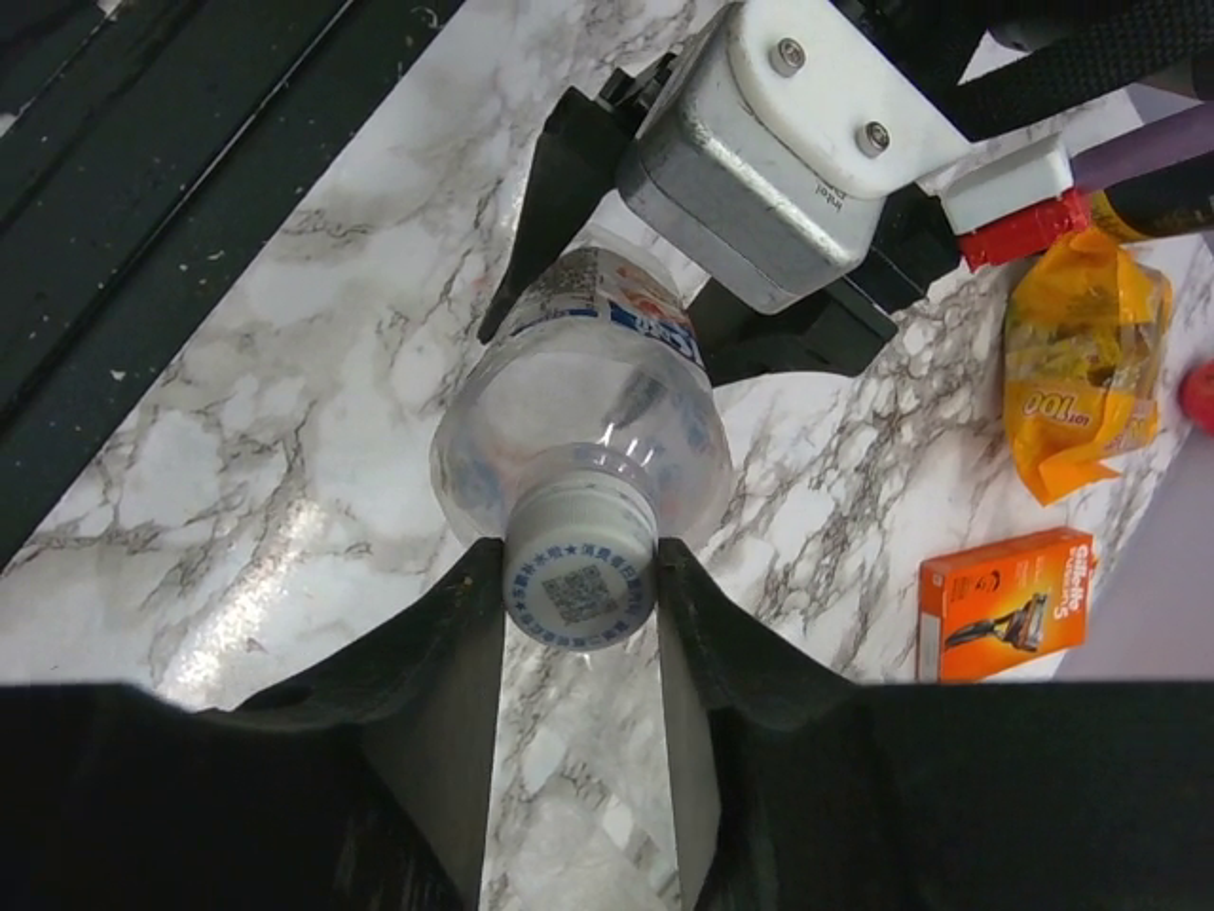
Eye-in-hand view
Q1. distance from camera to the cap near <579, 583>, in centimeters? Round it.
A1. 14 cm

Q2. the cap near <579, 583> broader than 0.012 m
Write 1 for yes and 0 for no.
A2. 1

